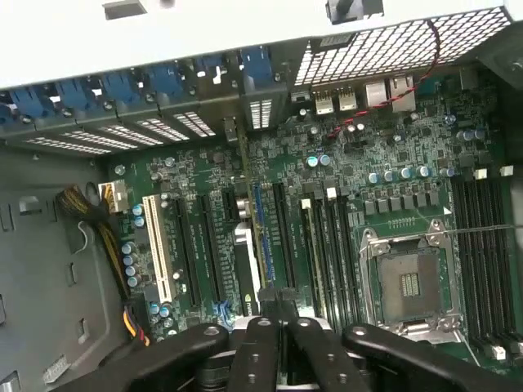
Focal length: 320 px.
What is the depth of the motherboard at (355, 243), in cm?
26.2
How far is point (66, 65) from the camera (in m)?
0.11
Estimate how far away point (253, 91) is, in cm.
15.2
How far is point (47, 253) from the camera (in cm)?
18.9
